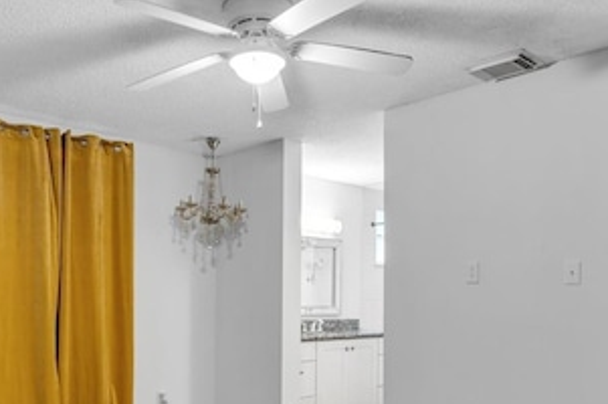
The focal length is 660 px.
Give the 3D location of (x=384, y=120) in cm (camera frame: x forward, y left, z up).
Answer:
(409, -47, 48)

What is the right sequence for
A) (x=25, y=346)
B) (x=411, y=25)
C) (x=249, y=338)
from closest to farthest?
(x=411, y=25) < (x=25, y=346) < (x=249, y=338)

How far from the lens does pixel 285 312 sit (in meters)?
4.62

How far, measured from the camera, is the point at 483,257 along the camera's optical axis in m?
3.45

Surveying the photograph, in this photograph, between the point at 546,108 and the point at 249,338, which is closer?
the point at 546,108

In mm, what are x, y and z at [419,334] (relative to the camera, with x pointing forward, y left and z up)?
(3667, -636, -747)

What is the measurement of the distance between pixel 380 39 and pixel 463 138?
91cm

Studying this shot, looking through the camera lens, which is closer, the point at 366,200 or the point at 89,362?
the point at 89,362

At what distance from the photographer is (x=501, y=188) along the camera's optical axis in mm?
3432

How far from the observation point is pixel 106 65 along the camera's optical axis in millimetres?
3222

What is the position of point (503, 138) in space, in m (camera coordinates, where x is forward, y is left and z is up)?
(3.46, -0.99, 0.30)

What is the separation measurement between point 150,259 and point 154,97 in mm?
1429

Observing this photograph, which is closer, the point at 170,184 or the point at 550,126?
the point at 550,126

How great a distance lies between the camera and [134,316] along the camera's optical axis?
14.8 feet

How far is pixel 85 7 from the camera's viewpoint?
8.49 ft

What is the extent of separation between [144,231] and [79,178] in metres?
0.66

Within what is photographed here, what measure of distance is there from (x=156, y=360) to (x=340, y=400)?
5.54 ft

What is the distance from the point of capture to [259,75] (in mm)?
2566

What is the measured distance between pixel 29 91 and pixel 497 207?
8.49ft

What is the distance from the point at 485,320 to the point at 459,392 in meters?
0.42

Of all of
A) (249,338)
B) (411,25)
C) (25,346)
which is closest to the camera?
(411,25)

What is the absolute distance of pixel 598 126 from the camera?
311 cm

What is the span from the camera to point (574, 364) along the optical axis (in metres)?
3.04
